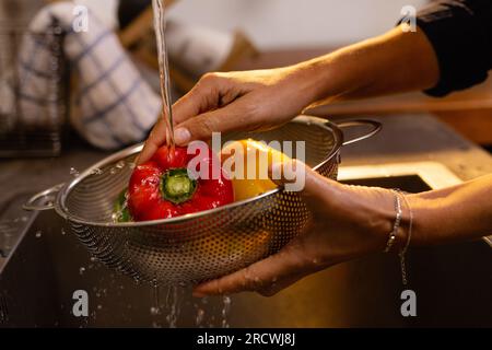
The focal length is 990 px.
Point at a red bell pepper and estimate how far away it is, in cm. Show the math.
Pixel: (175, 187)
Edge pixels: (128, 191), (231, 182)
Size in the image = √((231 - 128)² + (191 - 182)²) = 103 px
Real size ≈ 8.6 cm
Depth = focal length × real size / size in the image = 990 × 8.6 / 103 = 82.7 cm
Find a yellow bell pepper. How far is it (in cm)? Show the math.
Pixel: (250, 166)
Edge pixels: (247, 139), (254, 196)
Size in the image = √((254 - 247)² + (196 - 139)²) = 57 px
Real size ≈ 4.9 cm
Depth = focal length × real size / size in the image = 990 × 4.9 / 57 = 85.1 cm
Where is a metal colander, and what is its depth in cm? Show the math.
Pixel: (192, 231)
Edge pixels: (25, 208), (379, 126)
Size in the image = √((379 - 25)² + (208 - 126)²) = 363 px
Real size ≈ 29.5 cm
Depth = focal length × real size / size in the image = 990 × 29.5 / 363 = 80.5 cm
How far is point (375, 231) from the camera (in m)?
0.784
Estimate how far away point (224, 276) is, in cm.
81.8
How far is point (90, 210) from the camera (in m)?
0.953
